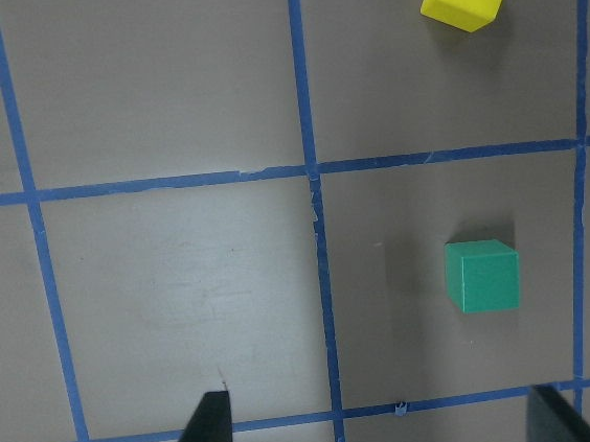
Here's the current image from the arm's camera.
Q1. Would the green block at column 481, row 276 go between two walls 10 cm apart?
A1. yes

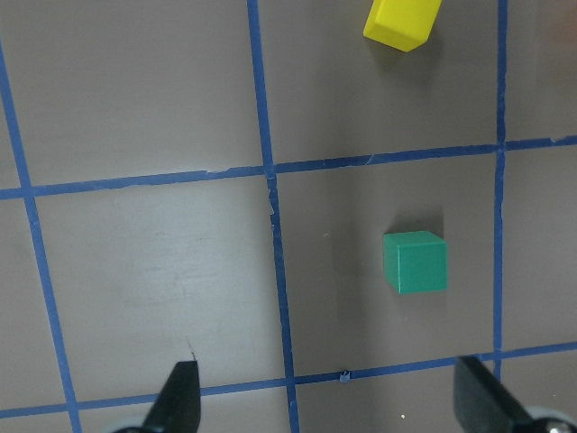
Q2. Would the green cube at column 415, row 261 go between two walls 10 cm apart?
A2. yes

